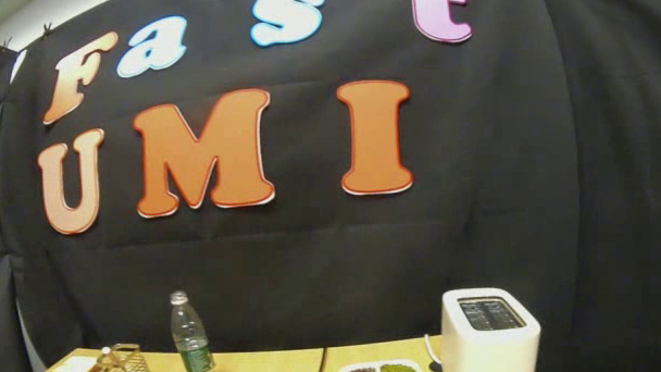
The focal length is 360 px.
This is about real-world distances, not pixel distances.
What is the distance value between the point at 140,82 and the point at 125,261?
548mm

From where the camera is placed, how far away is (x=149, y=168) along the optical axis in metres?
0.81

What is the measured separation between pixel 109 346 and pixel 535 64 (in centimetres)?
158.6

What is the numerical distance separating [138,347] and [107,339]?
0.39m

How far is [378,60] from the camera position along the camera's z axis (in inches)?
32.97

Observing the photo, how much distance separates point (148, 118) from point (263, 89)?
0.32m

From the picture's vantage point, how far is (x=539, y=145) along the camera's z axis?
82.6cm

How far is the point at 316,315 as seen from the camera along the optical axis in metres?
0.82

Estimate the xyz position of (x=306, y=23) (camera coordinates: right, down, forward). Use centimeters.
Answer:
(-8.4, -49.6, 83.5)

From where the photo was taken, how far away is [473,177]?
829mm

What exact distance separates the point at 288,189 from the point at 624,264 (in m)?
0.88

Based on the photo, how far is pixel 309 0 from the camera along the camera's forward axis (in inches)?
32.98

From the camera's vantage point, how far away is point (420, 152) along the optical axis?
2.746 feet

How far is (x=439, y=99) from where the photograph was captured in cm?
84.5

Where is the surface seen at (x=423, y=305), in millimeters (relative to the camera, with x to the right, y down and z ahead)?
(235, 342, 822)

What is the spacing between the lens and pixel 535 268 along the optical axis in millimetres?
813

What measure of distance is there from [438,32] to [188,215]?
2.746 feet

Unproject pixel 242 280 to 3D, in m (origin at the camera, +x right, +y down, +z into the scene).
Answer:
(-0.222, 0.252, 0.819)
